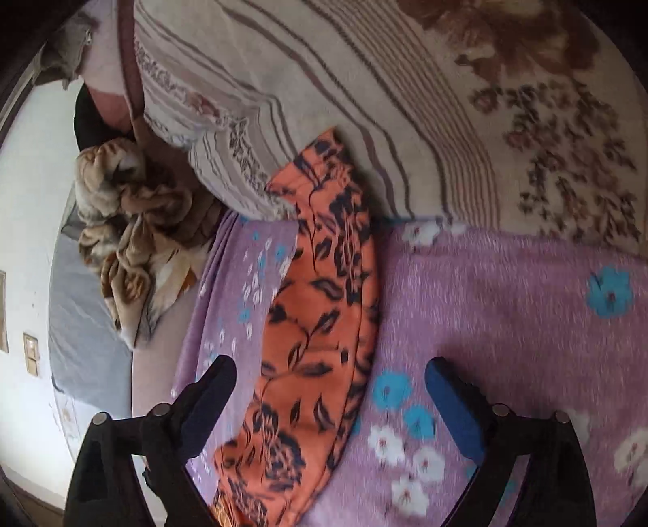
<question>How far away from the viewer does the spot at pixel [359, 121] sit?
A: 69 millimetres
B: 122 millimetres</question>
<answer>B</answer>
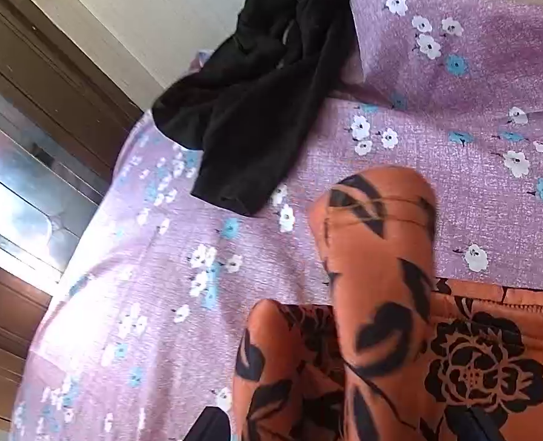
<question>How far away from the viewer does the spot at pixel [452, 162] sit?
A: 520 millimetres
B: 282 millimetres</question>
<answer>B</answer>
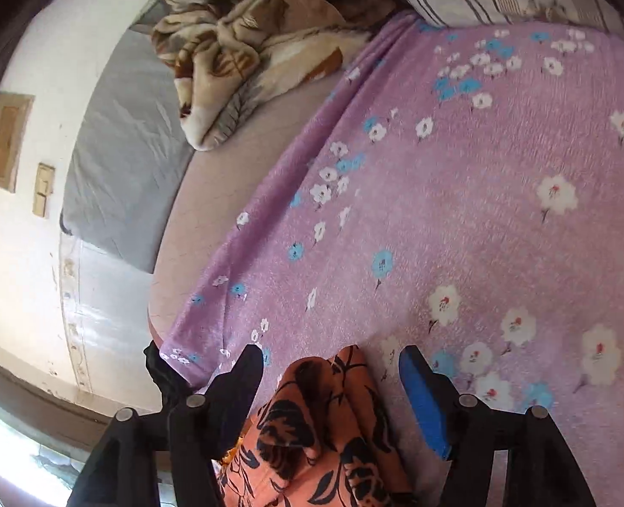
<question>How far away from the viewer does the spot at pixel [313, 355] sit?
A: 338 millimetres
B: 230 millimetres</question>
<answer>B</answer>
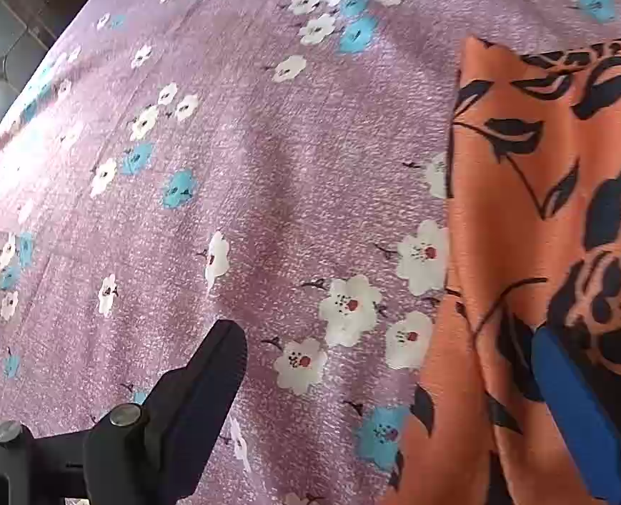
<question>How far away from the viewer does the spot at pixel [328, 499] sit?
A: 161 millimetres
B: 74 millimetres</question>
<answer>A</answer>
